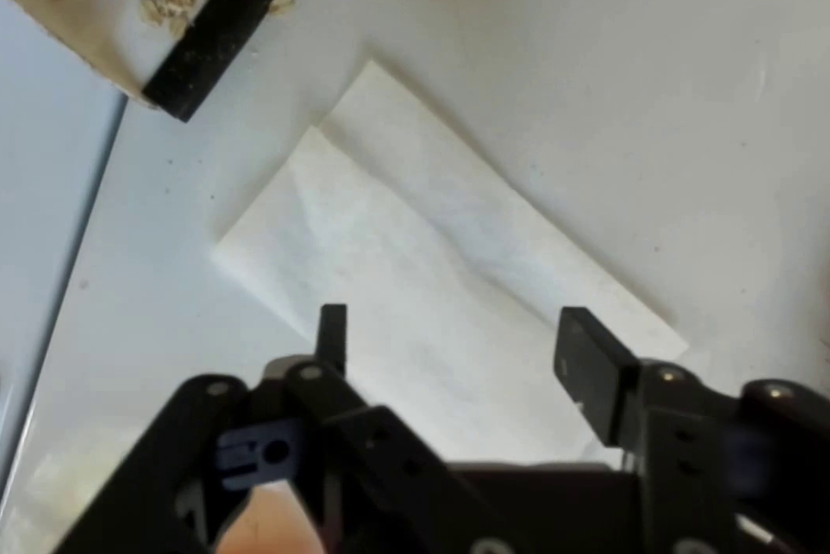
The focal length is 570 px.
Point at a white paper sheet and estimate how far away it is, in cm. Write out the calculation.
Location: (381, 125)
Edge pixels: (472, 267), (529, 203)
Size in pixels = sqrt((529 - 472)^2 + (267 - 203)^2) = 86 px
Physical size: about 3.3 cm
Depth = focal length * physical size / size in pixels = 570 * 3.3 / 86 = 21.9 cm
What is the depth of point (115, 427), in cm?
22.9
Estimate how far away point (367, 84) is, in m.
0.21
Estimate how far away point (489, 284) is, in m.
0.23
